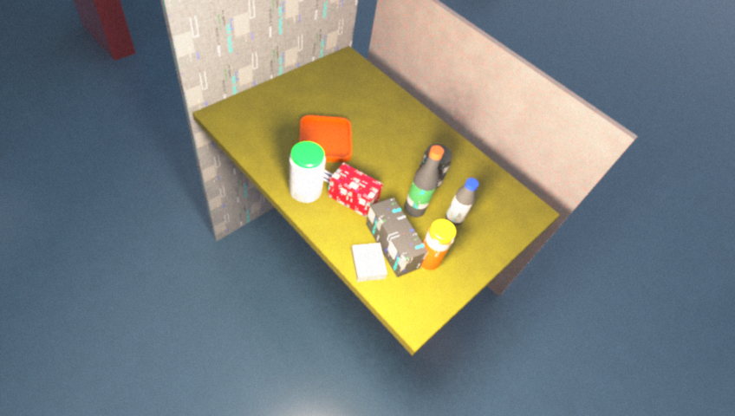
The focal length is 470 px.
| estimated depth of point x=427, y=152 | 123 centimeters |
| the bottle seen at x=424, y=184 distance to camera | 113 centimeters |
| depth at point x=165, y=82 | 239 centimeters |
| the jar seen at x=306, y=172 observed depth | 112 centimeters |
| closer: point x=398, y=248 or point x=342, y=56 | point x=398, y=248 |
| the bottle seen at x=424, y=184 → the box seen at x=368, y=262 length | 23 centimeters |
